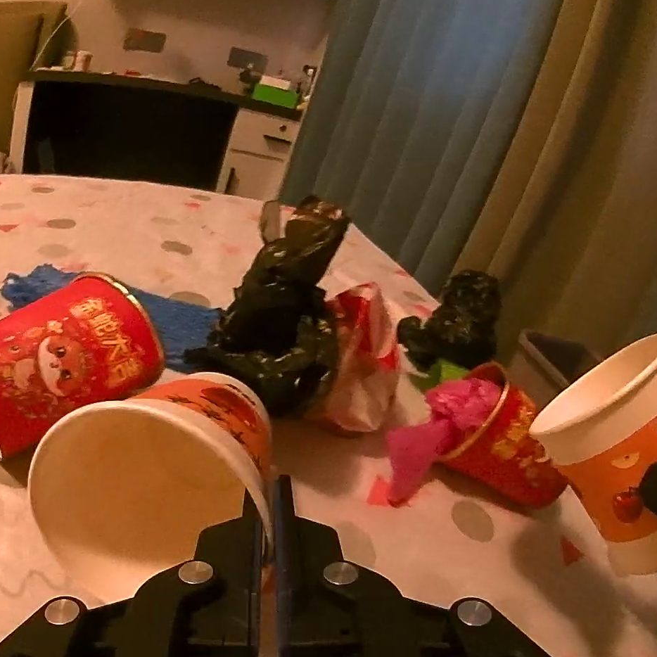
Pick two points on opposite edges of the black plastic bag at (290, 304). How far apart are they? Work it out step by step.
True span ≈ 5.4 cm
Edges: (246, 273), (336, 336)
Apparent span = √((336 − 246)² + (336 − 273)²) = 110 px
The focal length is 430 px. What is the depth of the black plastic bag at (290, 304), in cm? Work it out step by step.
Depth = focal length × true span / apparent span = 430 × 5.4 / 110 = 21.1 cm
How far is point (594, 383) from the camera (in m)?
0.164
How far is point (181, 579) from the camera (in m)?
0.075
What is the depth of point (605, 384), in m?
0.163
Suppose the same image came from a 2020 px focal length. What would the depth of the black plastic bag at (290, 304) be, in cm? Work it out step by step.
Depth = focal length × true span / apparent span = 2020 × 5.4 / 110 = 99.2 cm
